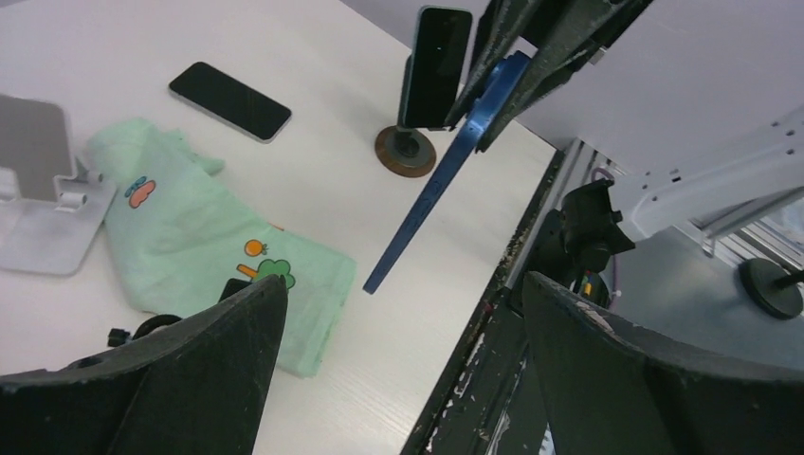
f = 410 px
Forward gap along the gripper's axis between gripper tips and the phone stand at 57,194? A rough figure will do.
178 mm
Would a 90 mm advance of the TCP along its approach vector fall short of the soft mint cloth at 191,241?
Yes
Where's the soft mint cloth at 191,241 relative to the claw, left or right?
Left
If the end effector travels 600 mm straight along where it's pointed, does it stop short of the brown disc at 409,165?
No
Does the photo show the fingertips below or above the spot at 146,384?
Above
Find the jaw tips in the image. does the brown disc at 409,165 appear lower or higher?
Higher
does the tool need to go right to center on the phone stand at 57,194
No
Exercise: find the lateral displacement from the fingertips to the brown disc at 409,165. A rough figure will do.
Right: 6 mm
